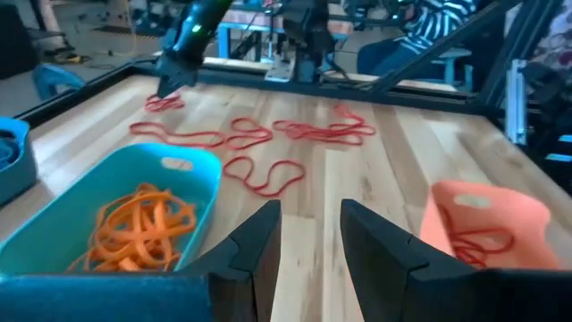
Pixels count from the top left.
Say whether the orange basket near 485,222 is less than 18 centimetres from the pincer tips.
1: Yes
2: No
2
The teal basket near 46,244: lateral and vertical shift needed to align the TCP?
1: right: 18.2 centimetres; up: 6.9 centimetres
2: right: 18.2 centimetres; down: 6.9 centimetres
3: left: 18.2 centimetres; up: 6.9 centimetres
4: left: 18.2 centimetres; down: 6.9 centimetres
4
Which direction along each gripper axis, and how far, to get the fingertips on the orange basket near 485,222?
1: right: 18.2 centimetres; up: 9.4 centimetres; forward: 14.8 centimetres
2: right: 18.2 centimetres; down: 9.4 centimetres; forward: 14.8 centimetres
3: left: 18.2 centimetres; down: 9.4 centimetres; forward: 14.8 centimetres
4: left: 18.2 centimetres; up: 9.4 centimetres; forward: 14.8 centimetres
2
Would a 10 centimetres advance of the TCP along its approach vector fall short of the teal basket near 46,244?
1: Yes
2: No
2
